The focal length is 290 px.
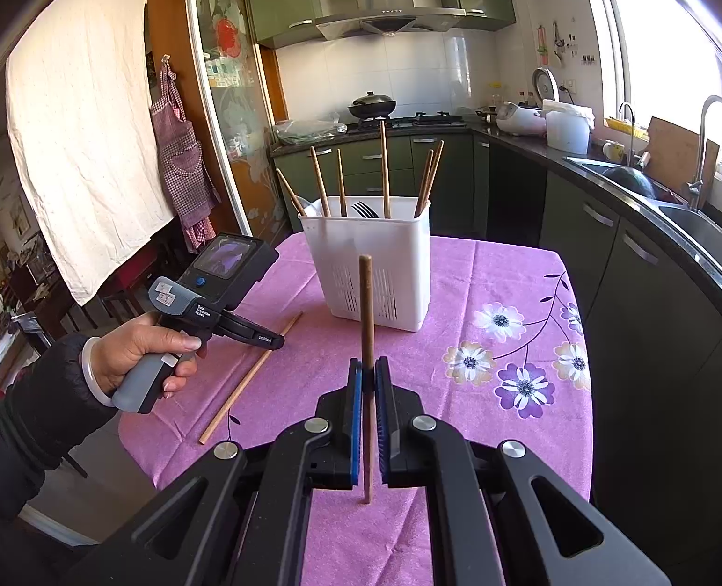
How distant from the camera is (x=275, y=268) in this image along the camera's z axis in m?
0.554

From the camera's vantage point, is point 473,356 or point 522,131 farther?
point 522,131

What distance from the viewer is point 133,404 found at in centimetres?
18.0

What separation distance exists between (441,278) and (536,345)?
0.189m

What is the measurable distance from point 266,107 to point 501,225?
1689mm

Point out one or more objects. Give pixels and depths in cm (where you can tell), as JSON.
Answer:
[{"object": "sink", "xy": [700, 231]}, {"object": "fork", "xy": [365, 209], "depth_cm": 33.8}, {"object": "dark brown chopstick", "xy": [366, 309]}, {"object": "white utensil holder", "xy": [375, 263]}]

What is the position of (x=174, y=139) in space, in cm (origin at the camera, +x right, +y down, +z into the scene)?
(-87.5, -72.7, 100.4)

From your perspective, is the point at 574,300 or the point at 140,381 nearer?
the point at 140,381

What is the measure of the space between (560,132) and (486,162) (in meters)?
0.562

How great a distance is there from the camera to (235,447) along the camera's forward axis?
0.066m

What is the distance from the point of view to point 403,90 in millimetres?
1784

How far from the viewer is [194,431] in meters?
0.281

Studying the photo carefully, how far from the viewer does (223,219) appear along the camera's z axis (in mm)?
1345

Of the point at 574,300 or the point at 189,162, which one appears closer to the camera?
the point at 574,300

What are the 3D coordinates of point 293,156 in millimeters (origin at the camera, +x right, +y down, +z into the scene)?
(-428, -865, 1653)

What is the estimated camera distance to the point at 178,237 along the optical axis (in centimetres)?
188.0

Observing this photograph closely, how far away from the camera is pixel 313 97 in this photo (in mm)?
1839

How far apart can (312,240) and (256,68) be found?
6.263 ft
